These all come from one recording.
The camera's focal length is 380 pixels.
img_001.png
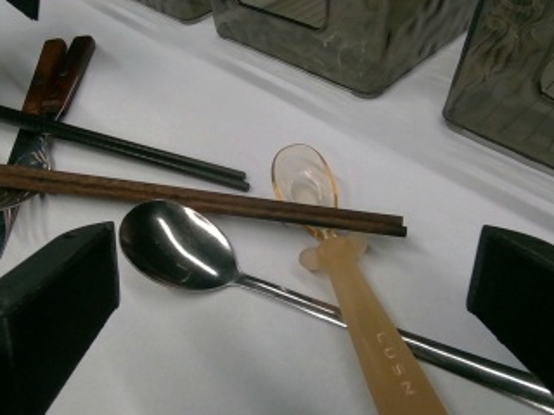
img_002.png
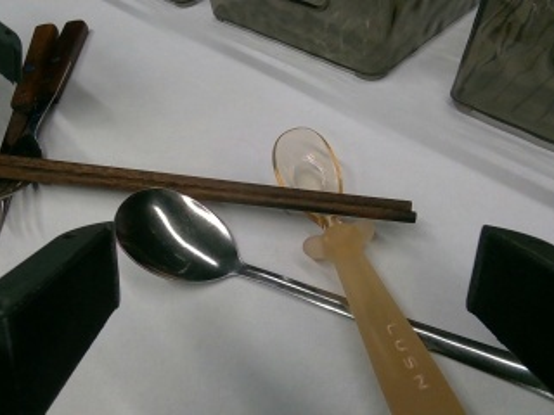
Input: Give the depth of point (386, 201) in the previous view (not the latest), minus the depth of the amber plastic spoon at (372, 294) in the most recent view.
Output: 1.9 inches
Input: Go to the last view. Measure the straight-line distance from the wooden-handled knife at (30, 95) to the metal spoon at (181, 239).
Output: about 6.5 inches
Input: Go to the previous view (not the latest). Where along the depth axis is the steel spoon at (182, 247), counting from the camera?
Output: about 5.9 inches
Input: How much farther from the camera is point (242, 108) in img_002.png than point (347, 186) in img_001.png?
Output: 1.1 inches
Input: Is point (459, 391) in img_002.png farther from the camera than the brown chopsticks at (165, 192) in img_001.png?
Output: no
